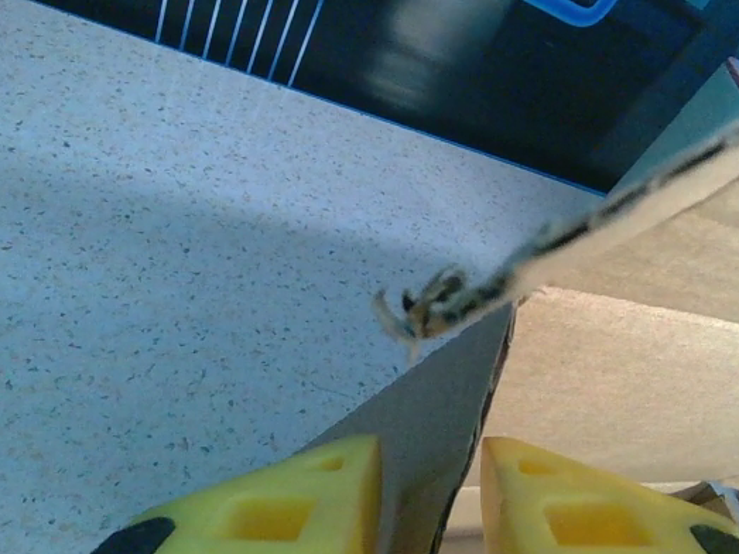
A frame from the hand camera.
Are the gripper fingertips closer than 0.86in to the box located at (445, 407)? Yes.
